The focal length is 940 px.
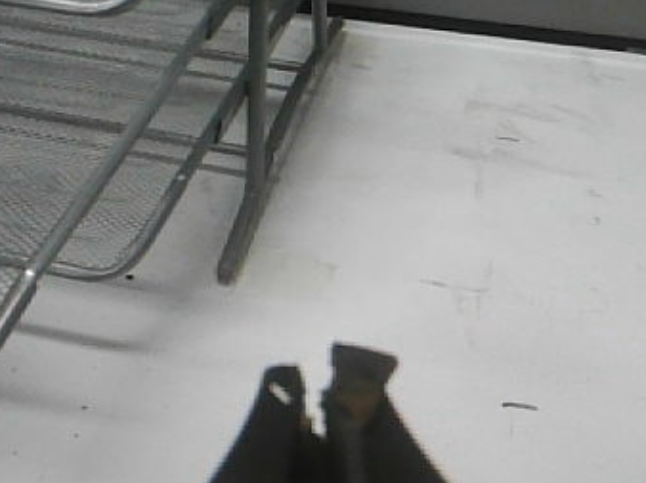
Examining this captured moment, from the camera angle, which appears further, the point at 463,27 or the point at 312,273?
the point at 463,27

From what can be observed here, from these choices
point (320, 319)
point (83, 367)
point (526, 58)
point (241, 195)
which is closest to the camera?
point (83, 367)

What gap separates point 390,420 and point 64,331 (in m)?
0.377

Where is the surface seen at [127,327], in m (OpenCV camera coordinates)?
(-0.094, 0.041, 0.452)

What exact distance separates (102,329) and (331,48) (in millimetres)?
297

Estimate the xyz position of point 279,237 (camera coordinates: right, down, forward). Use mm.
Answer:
(-23, -2, 507)

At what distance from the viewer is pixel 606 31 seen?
666mm

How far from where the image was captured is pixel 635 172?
1.846 ft

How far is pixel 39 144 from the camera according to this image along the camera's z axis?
1.798 ft

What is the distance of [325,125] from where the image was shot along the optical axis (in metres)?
0.591

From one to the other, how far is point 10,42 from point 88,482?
0.348 metres

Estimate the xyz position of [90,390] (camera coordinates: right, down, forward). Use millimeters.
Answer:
(-103, 66, 424)

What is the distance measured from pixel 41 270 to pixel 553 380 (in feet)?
0.798

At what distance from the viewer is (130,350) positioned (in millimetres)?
442

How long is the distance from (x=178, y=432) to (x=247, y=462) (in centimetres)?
33.0

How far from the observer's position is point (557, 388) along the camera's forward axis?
435 millimetres

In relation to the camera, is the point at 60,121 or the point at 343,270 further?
the point at 60,121

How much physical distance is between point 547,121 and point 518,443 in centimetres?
25.9

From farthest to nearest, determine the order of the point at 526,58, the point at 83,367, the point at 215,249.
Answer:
the point at 526,58, the point at 215,249, the point at 83,367

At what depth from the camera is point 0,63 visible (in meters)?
0.607

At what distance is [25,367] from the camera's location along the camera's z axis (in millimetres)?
431

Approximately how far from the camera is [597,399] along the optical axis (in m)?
0.431

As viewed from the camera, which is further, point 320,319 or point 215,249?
point 215,249
